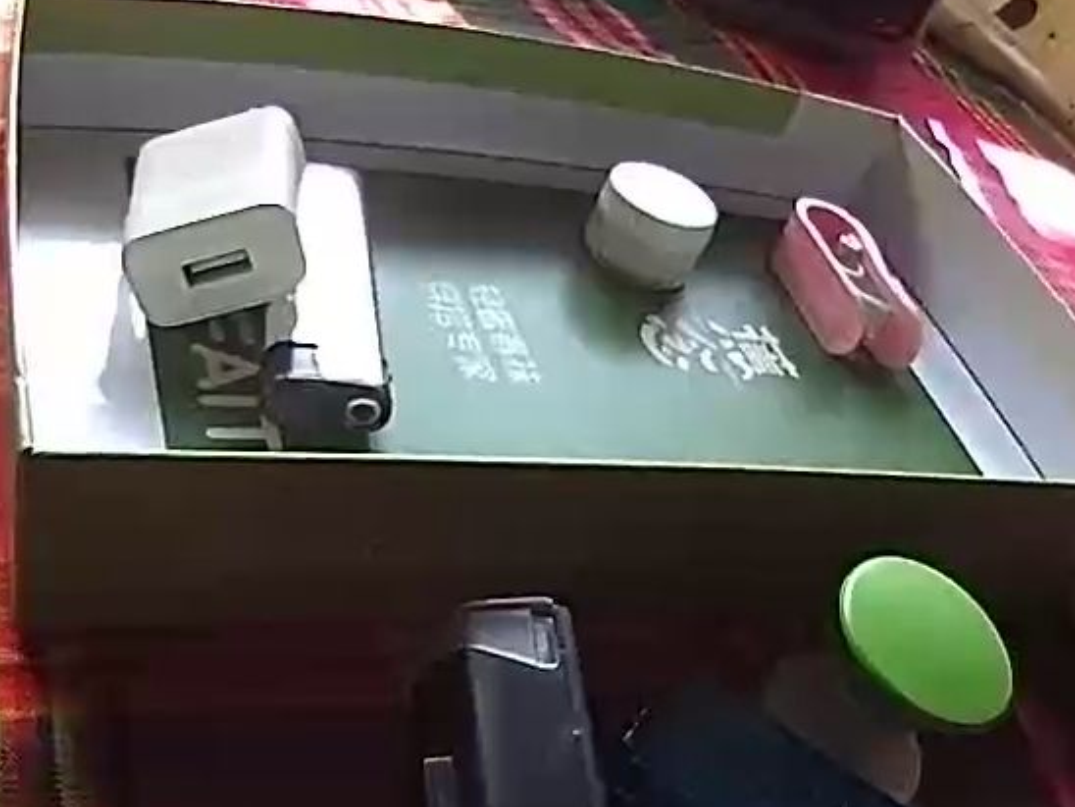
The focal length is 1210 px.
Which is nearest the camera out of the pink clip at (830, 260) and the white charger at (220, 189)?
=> white charger
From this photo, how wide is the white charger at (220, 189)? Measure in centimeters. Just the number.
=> 3.2
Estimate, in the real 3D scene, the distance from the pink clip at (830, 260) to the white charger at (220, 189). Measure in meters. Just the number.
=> 0.150
